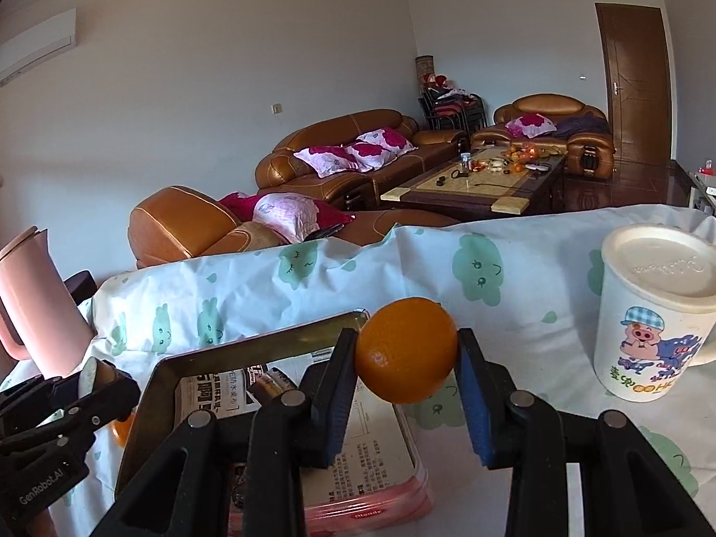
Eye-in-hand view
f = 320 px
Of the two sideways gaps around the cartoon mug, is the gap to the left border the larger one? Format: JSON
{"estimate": "yes"}
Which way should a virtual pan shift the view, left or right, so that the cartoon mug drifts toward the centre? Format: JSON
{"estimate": "right"}
